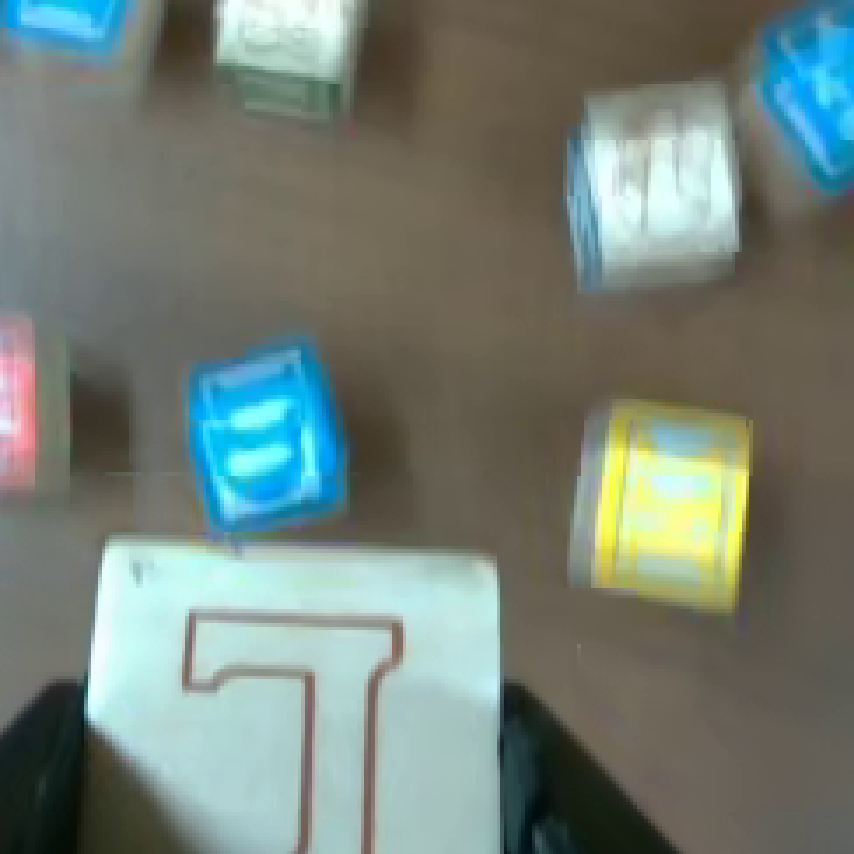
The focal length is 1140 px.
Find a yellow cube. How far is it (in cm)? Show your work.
Location: (670, 456)
Opposite edges: (649, 598), (678, 407)
Size in the image = sqrt((678 - 649)**2 + (598 - 407)**2) = 193 px
Physical size ~ 4.0 cm
Depth = focal length * physical size / size in the image = 1140 * 4.0 / 193 = 23.6 cm
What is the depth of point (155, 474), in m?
0.274
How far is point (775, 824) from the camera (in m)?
0.251
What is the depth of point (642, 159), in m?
0.245
